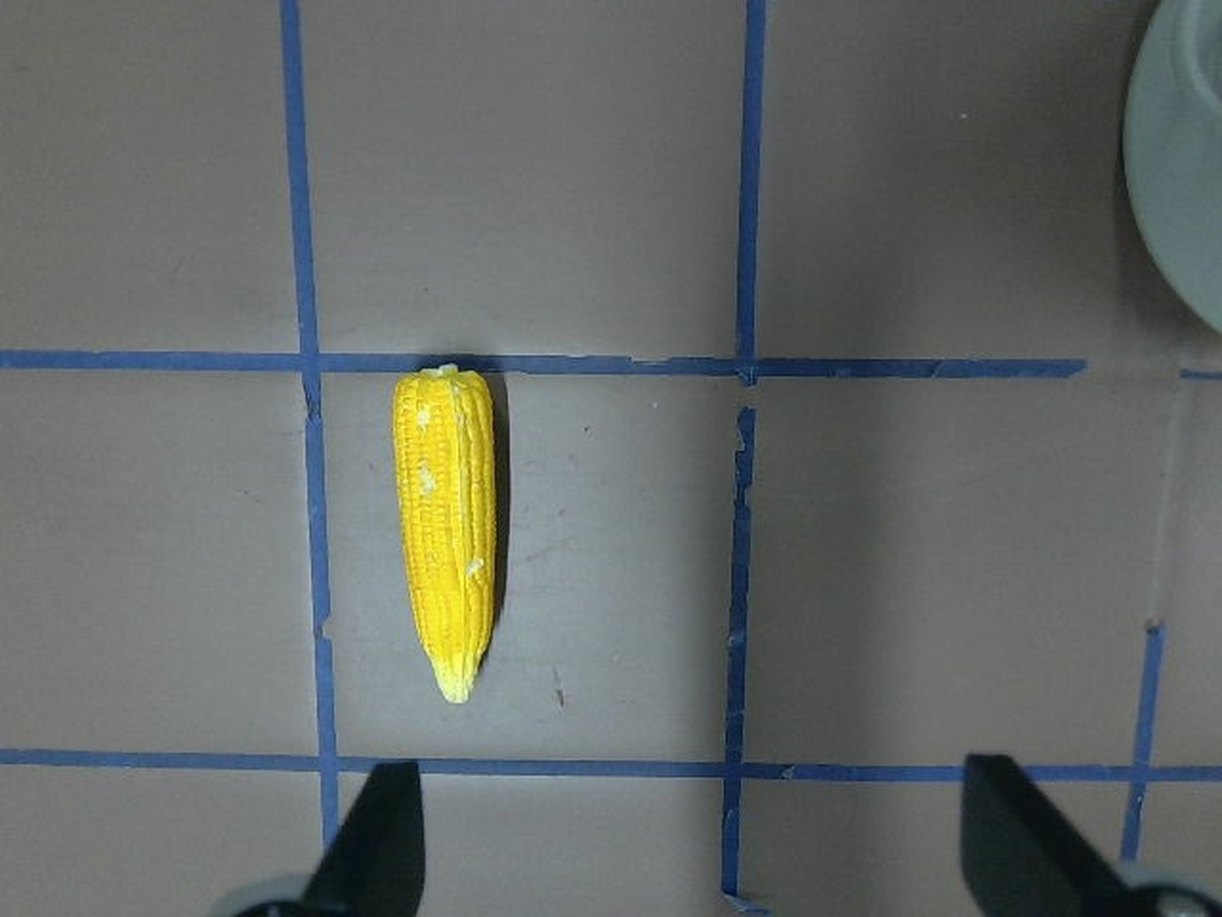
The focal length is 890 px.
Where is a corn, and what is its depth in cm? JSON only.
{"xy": [443, 405], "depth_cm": 38.8}
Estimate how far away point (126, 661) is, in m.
0.456
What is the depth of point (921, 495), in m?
0.431
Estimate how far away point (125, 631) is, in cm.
45.2
